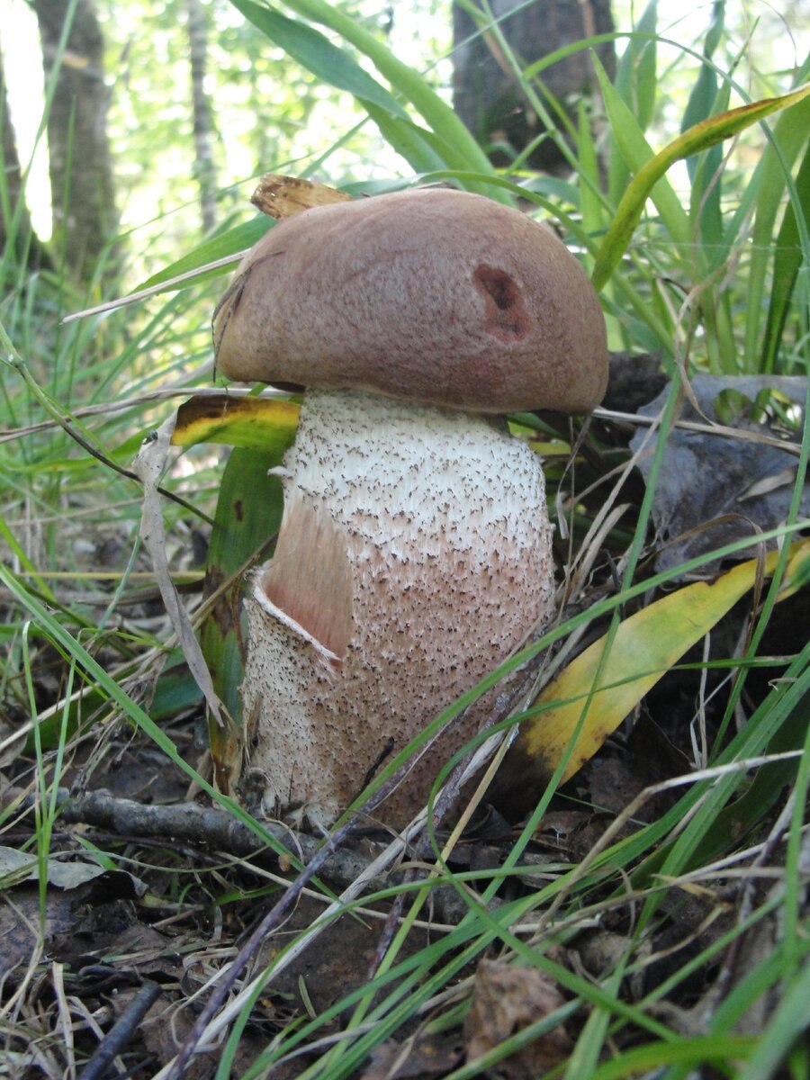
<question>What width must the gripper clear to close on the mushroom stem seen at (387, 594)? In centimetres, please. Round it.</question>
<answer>5 cm</answer>
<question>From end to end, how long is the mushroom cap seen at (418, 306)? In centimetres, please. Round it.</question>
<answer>7 cm</answer>
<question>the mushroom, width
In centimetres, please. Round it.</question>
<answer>7 cm</answer>
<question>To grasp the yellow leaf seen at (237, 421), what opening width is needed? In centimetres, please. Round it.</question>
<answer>1 cm</answer>
